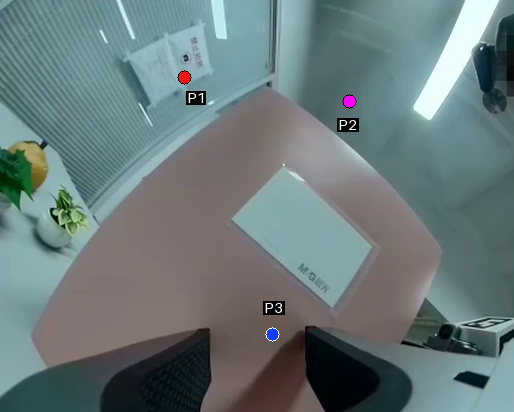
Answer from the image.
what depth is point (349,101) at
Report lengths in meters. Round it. 2.0
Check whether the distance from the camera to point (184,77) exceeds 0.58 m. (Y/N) Y
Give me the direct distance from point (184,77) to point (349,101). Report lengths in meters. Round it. 1.9
